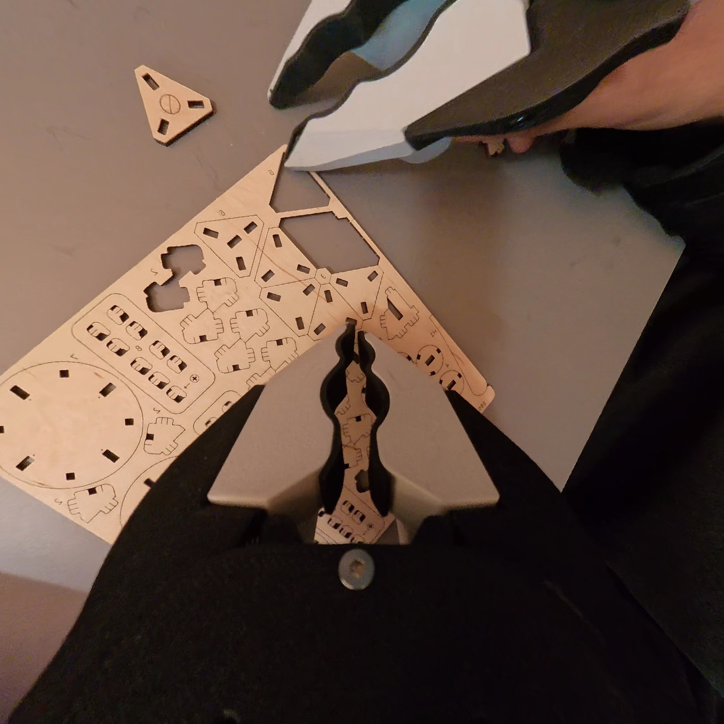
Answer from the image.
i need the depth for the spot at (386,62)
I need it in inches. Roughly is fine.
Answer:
It's about 6 in away.
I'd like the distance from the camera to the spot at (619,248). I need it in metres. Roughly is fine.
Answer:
Around 0.22 m.
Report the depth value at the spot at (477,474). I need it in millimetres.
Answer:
About 70 mm from the camera.
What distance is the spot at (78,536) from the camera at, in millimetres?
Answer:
It's 132 mm away.
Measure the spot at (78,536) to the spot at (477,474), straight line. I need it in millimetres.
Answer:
About 169 mm apart.
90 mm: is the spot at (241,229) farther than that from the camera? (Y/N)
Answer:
Y
